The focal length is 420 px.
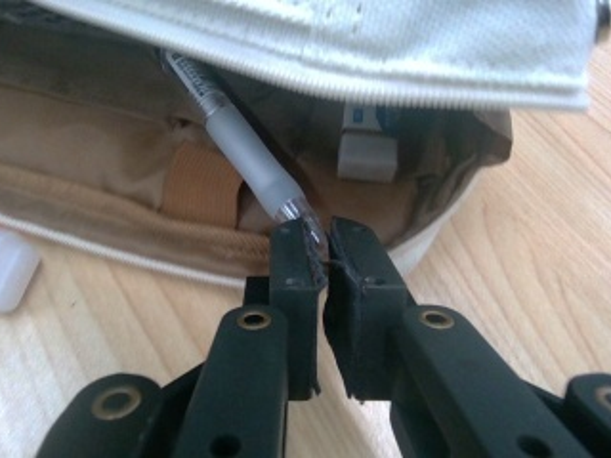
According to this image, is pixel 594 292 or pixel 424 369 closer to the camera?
pixel 424 369

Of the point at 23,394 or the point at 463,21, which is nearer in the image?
the point at 463,21

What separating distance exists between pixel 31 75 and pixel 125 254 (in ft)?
0.272

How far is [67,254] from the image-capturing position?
0.131m

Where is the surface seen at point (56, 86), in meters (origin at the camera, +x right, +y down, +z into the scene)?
(-0.092, -0.052, 0.146)

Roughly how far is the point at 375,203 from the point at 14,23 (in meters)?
0.158

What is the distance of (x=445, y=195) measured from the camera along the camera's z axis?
0.120m

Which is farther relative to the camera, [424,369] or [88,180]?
[88,180]

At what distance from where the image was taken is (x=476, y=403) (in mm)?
53

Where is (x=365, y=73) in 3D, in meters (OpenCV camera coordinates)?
(0.010, -0.027, 0.072)

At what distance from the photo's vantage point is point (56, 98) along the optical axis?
0.477 feet

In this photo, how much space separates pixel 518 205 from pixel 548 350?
4.7 centimetres

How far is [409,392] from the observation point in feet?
0.227

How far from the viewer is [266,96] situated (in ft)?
0.471

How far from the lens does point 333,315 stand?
0.090 metres

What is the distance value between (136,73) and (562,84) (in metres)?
0.137

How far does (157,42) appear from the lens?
7.0cm

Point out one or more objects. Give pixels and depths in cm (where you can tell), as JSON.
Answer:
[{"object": "clear pen", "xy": [235, 134]}, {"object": "white eraser", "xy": [369, 144], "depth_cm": 13.3}]
